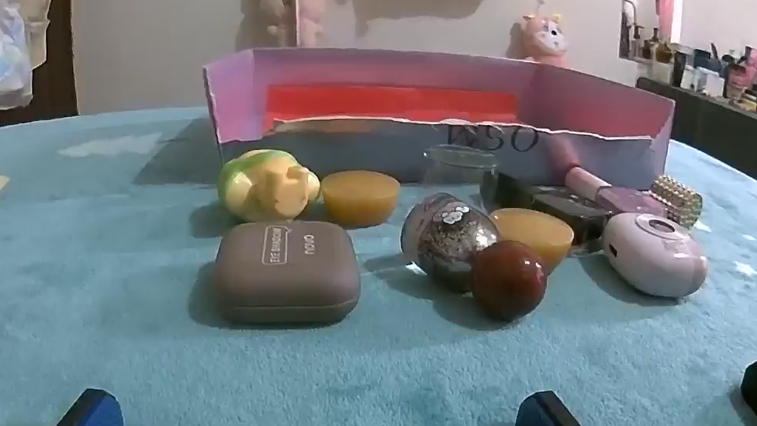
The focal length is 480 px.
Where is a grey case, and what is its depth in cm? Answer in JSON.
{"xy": [274, 273], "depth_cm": 14.9}
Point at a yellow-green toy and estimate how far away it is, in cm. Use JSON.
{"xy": [262, 182], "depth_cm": 20.0}
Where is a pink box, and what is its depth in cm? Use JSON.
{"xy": [563, 119], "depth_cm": 41.6}
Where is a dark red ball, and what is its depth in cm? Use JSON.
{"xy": [507, 273], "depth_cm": 14.5}
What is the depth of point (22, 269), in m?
0.183
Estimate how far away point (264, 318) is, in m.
0.150
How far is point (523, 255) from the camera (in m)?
0.148
